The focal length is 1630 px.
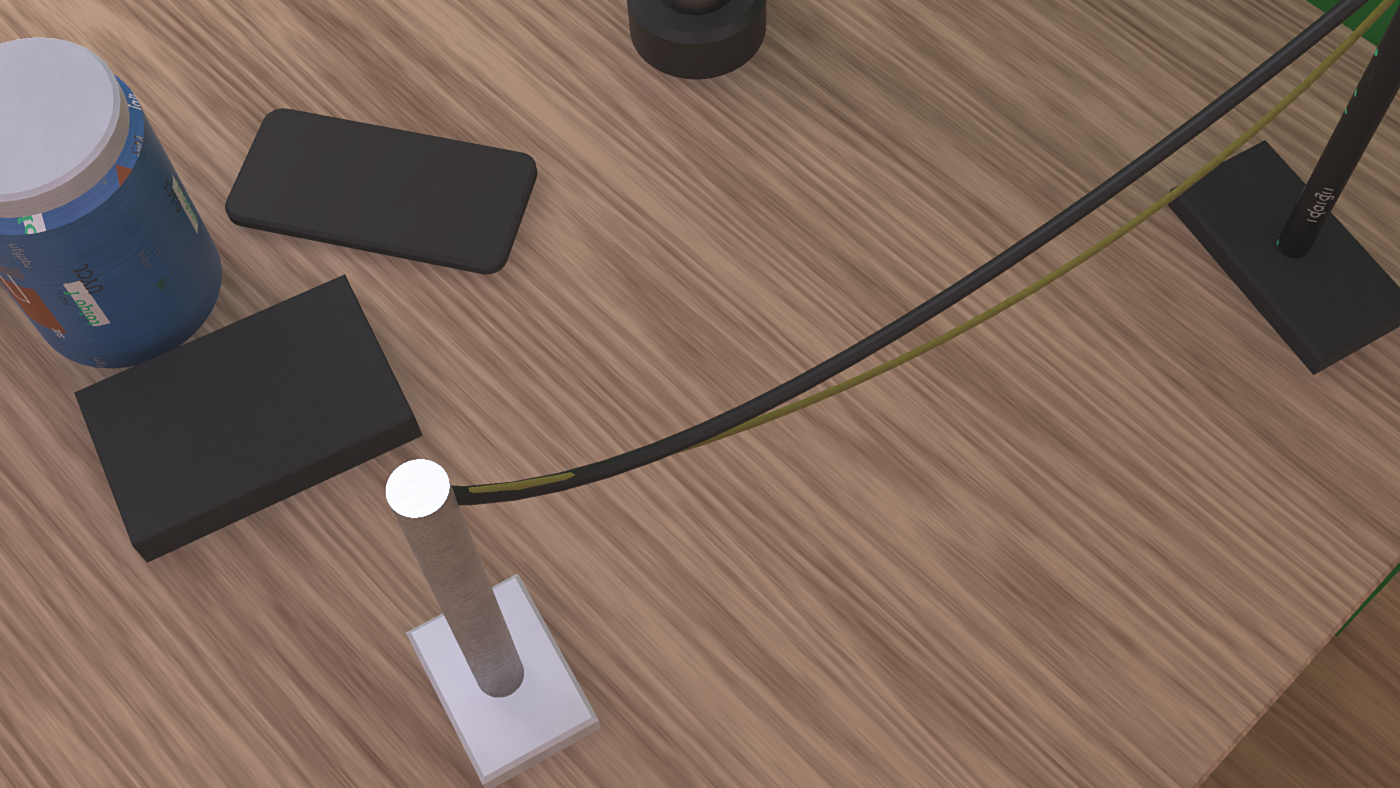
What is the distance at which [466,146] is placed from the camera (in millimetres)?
796

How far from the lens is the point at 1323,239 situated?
0.75 m

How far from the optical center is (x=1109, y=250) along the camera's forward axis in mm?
767

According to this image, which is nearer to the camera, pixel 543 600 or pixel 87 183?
pixel 87 183

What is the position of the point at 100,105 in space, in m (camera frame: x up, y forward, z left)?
(0.115, 0.652, 0.240)

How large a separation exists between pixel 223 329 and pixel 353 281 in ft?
0.22

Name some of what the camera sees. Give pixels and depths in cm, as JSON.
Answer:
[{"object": "box", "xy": [245, 417], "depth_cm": 71.6}]

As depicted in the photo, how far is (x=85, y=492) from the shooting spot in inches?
28.51

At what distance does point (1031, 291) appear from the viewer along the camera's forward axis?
0.63 m

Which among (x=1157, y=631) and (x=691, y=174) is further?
(x=691, y=174)

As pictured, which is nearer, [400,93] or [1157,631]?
[1157,631]

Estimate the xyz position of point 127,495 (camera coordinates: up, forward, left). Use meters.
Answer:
(-0.044, 0.700, 0.246)

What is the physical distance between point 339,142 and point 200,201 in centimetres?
7.3

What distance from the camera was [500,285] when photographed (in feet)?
2.52

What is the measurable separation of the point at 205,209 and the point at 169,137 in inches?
1.97

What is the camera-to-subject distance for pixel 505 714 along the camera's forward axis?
65.6 centimetres

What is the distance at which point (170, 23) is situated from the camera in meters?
0.85

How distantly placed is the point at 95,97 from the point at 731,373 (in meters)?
0.29
